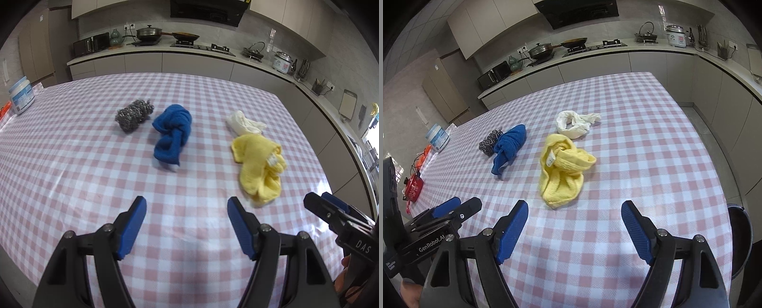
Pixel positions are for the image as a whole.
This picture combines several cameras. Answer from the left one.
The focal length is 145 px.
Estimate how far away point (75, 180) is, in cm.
18.3
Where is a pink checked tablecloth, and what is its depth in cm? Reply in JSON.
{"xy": [70, 166], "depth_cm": 19.7}
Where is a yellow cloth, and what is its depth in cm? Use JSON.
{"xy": [259, 166], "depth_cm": 18.6}
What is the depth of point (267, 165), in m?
0.185
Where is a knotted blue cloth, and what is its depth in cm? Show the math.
Pixel: (172, 135)
Edges: (153, 127), (188, 139)
Size in pixels = √((188 - 153)² + (139 - 127)²) = 37 px
Actual size ≈ 5.8 cm
Distance from the camera = focal length · actual size / size in pixels = 145 · 5.8 / 37 = 22.7 cm
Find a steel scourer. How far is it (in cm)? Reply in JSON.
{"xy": [133, 115], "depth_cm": 23.5}
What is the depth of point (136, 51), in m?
1.189
